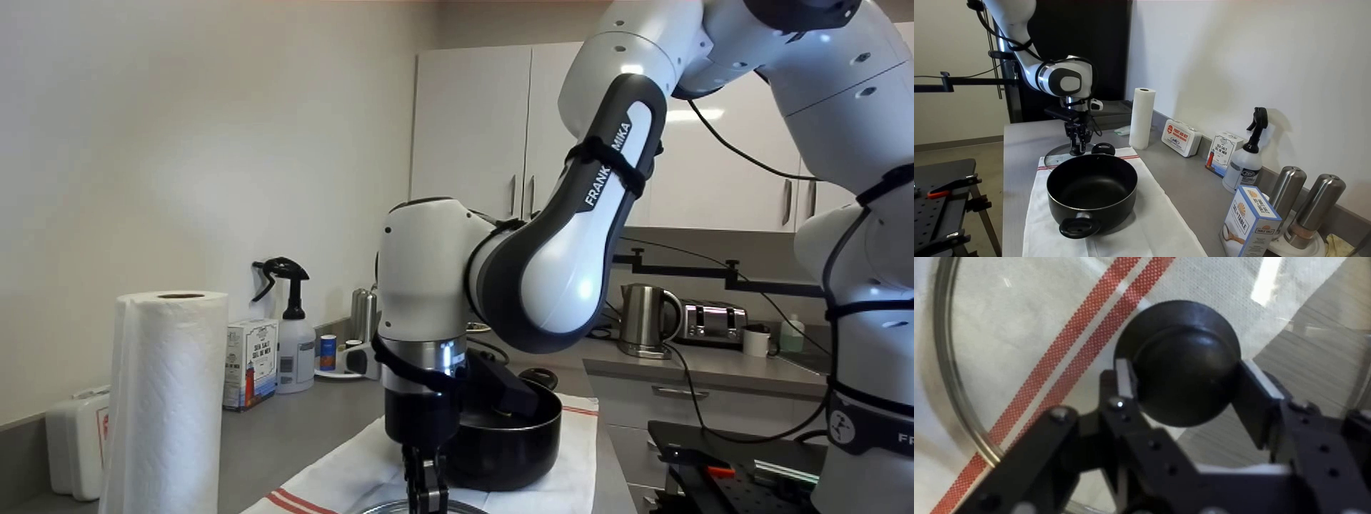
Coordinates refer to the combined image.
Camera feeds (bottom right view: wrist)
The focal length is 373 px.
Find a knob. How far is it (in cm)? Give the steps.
Pixel: (1186, 382)
Opposite edges: (1153, 305), (1214, 417)
Apparent size = sqrt((1214 - 1153)^2 + (417 - 305)^2) = 128 px
Physical size: about 5.8 cm
Distance = focal length * physical size / apparent size = 373 * 5.8 / 128 = 16.9 cm
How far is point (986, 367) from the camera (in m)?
0.217
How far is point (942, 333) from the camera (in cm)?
20.8
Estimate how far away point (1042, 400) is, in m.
0.222
